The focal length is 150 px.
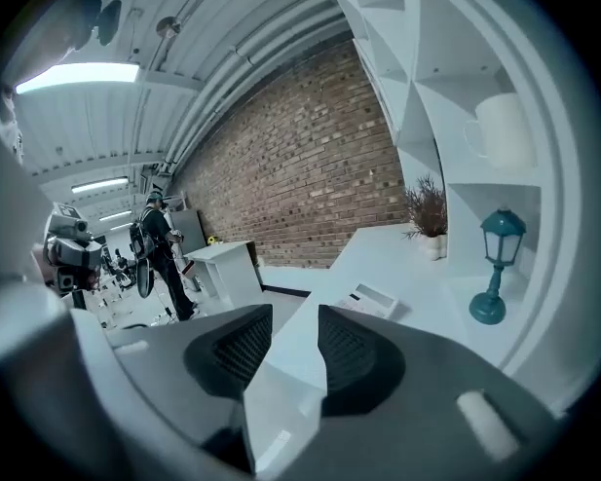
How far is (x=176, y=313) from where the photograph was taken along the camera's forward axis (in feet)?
4.75

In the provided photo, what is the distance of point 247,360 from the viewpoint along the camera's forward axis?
6.5 centimetres

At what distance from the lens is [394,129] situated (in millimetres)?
577

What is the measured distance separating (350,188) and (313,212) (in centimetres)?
40.1

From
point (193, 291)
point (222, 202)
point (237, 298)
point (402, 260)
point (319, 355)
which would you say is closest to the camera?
point (319, 355)

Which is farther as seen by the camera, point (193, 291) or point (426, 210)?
point (193, 291)

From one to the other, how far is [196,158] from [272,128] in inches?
72.25

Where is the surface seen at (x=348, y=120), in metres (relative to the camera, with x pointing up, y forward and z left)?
(0.944, 0.935, -0.381)

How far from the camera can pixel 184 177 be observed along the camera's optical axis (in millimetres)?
2537

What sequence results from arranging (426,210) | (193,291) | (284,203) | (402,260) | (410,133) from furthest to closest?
(193,291) > (284,203) > (410,133) > (402,260) > (426,210)

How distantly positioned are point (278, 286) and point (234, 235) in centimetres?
100.8

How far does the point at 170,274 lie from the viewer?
1360 millimetres

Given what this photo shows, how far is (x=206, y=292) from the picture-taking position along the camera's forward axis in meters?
2.07

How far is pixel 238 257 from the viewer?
171.0 centimetres

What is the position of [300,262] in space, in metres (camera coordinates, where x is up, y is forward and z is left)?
(-0.243, 1.617, 0.000)

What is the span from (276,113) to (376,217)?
1387 mm

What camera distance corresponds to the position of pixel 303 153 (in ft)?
3.97

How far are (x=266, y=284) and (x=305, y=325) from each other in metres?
1.80

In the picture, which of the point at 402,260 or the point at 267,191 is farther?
the point at 267,191

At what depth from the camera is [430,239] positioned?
0.39 m

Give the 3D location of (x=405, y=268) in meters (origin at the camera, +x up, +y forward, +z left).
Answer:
(-0.092, 0.420, -0.342)

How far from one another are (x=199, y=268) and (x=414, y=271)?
2.51 m

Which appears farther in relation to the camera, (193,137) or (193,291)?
(193,291)
